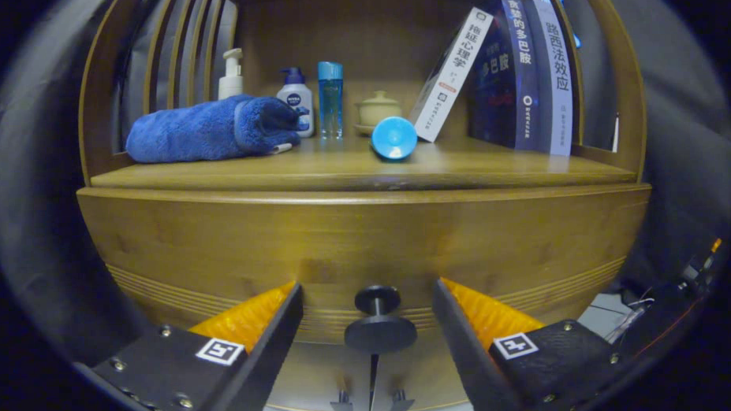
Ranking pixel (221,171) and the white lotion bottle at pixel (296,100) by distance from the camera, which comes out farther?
The white lotion bottle at pixel (296,100)
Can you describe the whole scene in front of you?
I see a wooden shelf holding a rolled blue towel, several bottles, a small lidded pot, a blue round object and some books with Chinese titles. Below the shelf is a wooden front with a dark round knob, and my two gripper fingers with orange pads reach in from the bottom. Dark grey fabric hangs around the sides.
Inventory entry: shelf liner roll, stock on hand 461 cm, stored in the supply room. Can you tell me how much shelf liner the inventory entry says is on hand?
The entry lists 461 cm of shelf liner on hand.
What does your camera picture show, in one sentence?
It shows a gripper in front of a wooden cabinet whose shelf holds toiletries, a towel, a small pot and books.
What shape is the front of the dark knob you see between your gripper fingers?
It is round, like a disc.
